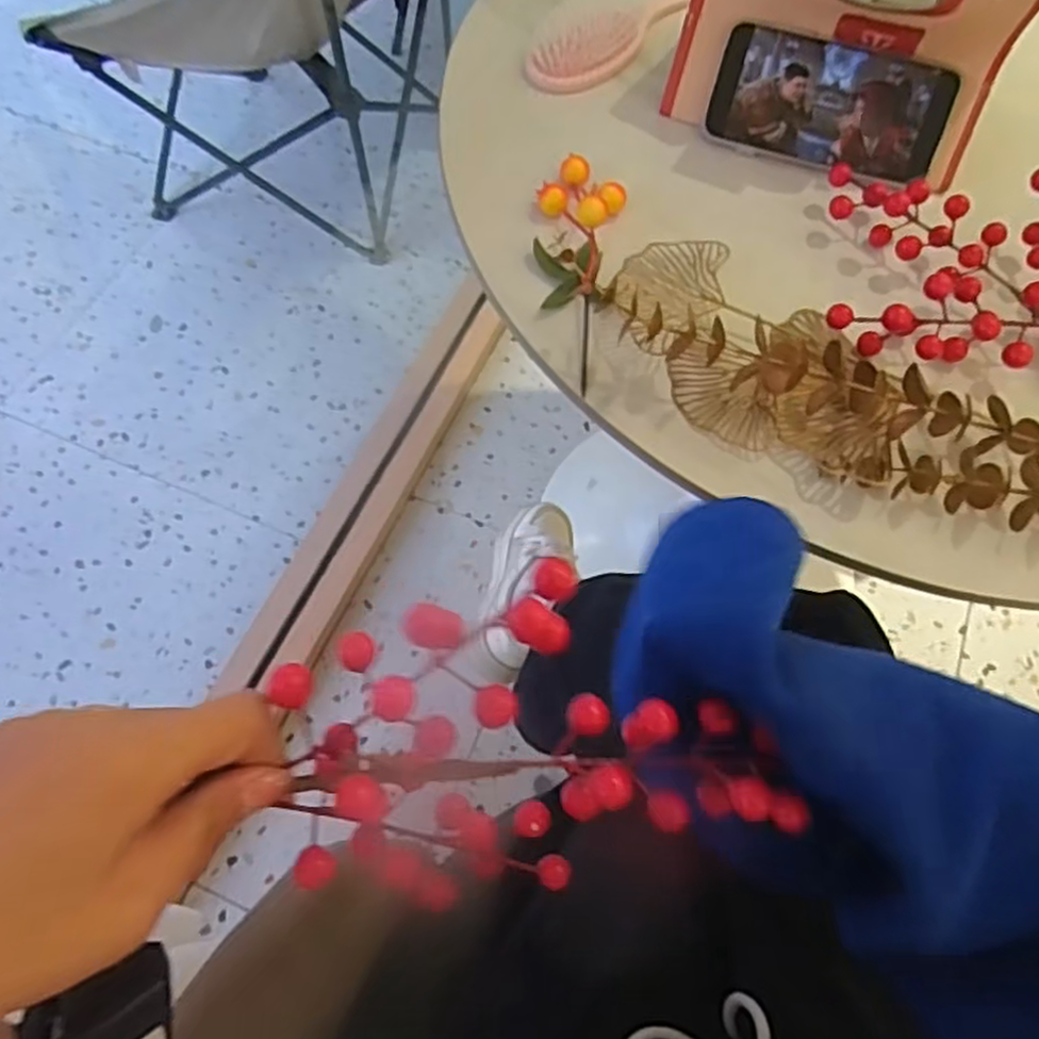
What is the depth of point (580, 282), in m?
0.445
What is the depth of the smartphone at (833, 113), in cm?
51.0
